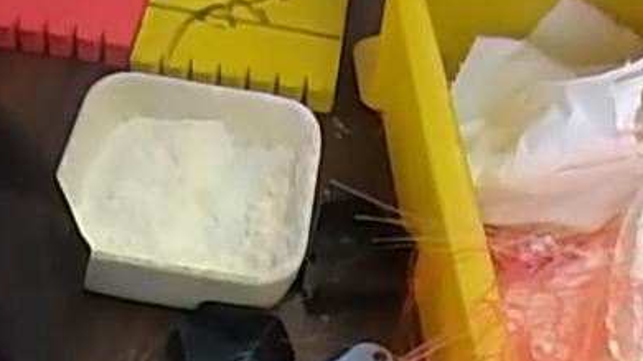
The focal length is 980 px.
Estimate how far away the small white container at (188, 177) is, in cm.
32.6
